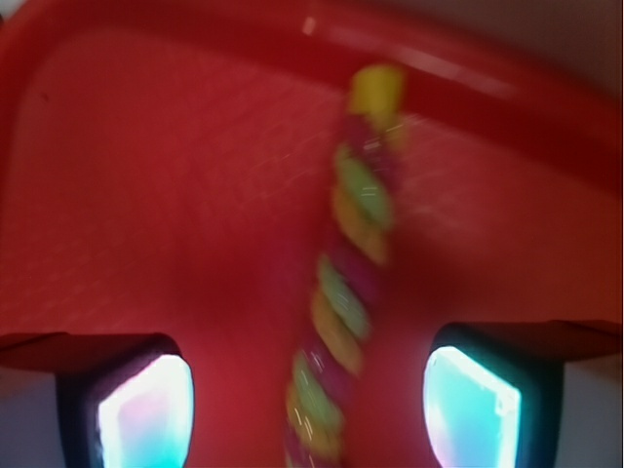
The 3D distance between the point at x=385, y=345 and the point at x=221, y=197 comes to eight centimetres.
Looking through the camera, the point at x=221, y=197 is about twelve centimetres away.
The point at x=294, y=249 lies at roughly twelve centimetres from the camera.
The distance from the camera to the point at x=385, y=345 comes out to twelve centimetres.
